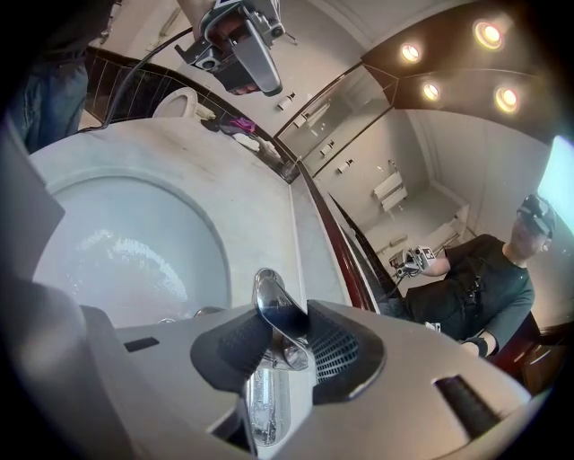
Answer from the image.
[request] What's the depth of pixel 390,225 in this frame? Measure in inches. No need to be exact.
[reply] around 58 in
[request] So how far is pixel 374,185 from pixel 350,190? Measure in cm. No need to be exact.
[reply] around 29 cm
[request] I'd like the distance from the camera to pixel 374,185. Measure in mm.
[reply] around 1295 mm
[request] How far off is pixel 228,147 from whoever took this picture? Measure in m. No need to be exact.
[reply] around 0.48 m
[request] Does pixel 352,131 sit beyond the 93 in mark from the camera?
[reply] no
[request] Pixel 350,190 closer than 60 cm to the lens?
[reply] no
